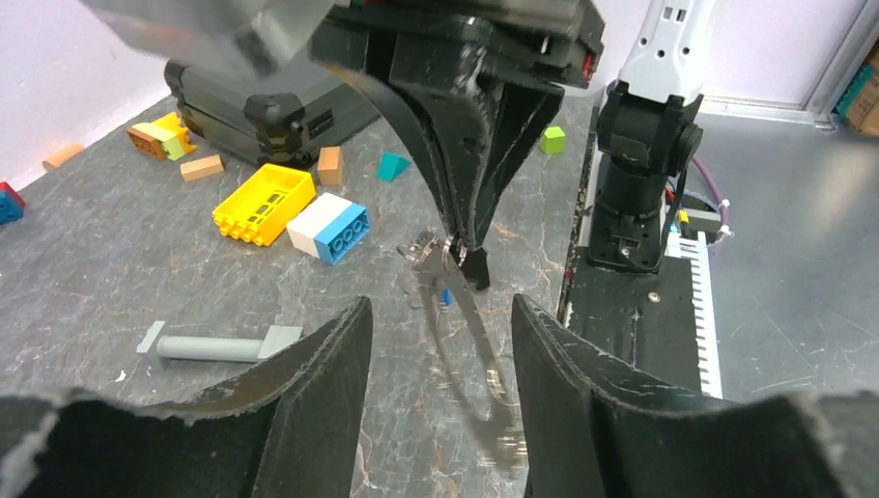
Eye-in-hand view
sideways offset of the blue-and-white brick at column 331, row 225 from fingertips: left: 11.6 cm
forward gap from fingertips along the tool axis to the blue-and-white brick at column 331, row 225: 23.4 cm
